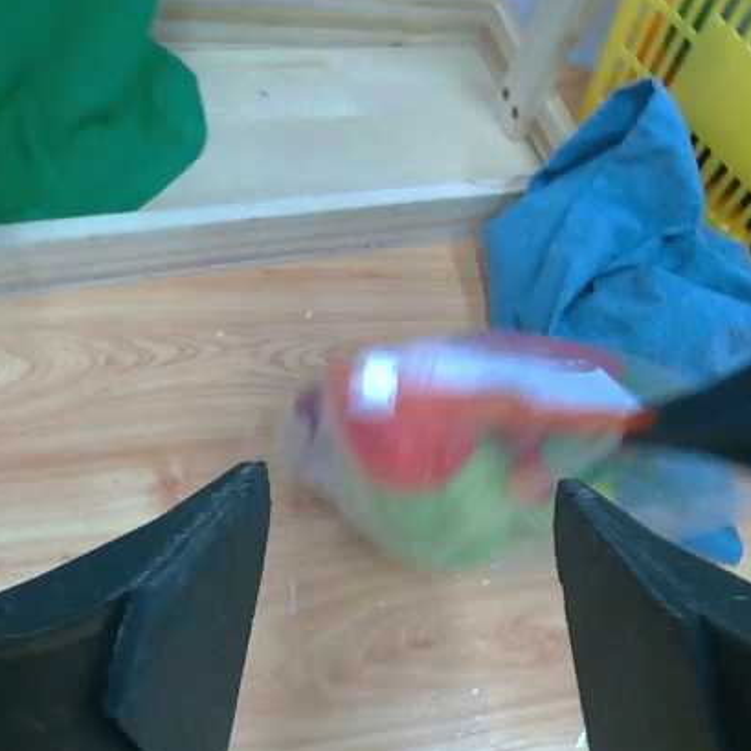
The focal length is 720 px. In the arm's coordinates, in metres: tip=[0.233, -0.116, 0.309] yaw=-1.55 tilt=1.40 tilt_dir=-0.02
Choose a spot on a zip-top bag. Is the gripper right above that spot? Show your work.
Zip-top bag: at (458, 450)
Where the gripper would land: (280, 691)
Error right in the picture: about 0.045 m
Error up in the picture: about 0.068 m
Picture right, in the arm's axes = (cos(yaw), sin(yaw)) = (cos(-1.55), sin(-1.55)) = (0.021, -1.000)
Picture up, in the arm's axes = (-sin(yaw), cos(yaw)) = (1.000, 0.021)
Move = error right * picture right + error up * picture up = 0.045 * (0.021, -1.000) + 0.068 * (1.000, 0.021) = (0.069, -0.044) m
New position = tip + move = (0.233, -0.116) + (0.069, -0.044) = (0.302, -0.160) m
Distance to move = sqrt(0.069^2 + (-0.044)^2) = 0.082 m
Lined up (within 0.02 m)? 0.082 >= 0.02, so no
